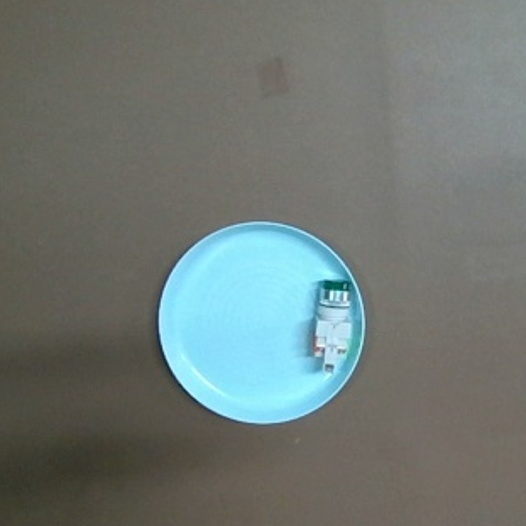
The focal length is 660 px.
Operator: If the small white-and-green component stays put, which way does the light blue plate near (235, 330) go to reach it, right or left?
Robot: right
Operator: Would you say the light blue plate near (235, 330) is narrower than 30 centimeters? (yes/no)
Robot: yes
